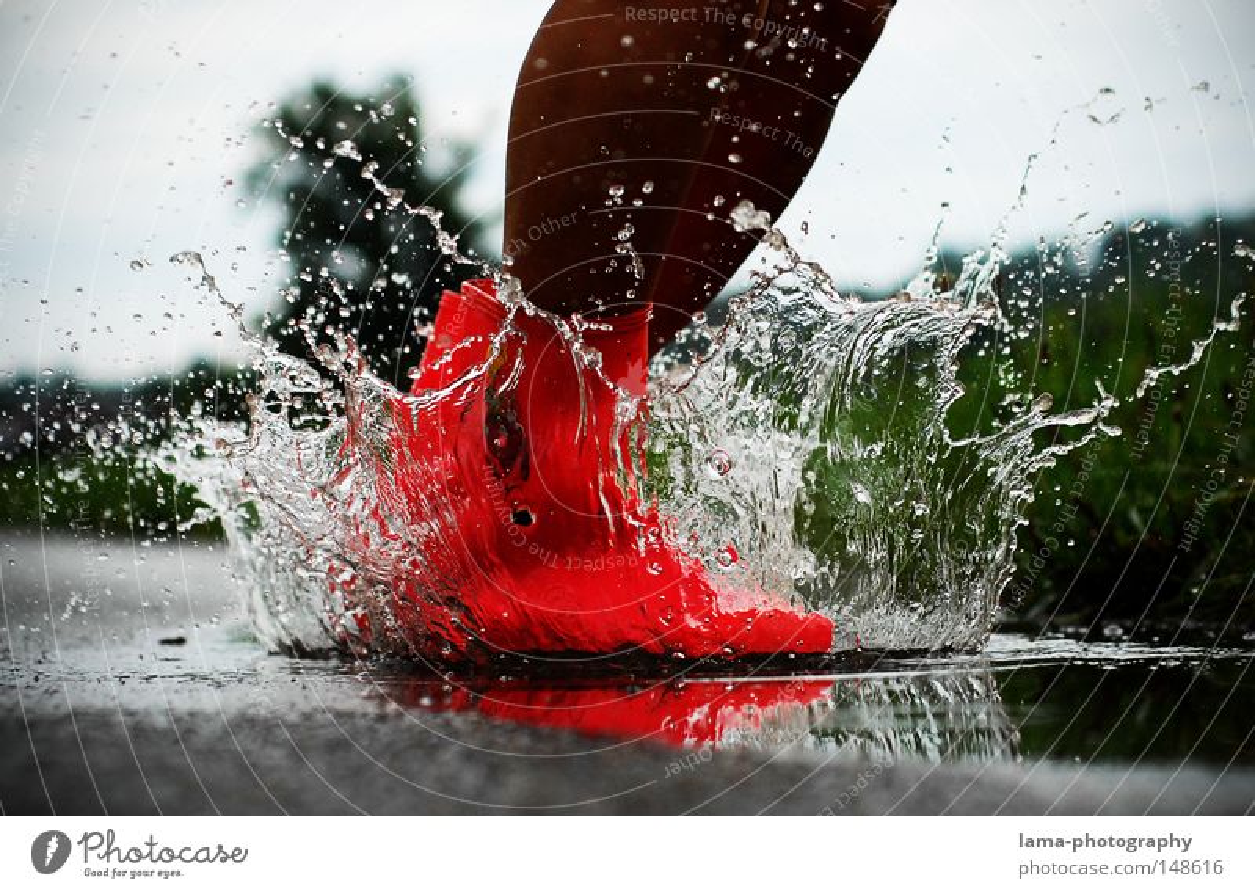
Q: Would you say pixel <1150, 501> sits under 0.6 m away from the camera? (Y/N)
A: N
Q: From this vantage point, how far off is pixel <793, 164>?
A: 1.27 m
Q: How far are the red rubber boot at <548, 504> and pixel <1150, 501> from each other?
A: 0.49 m
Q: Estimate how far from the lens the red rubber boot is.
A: 1.22 m
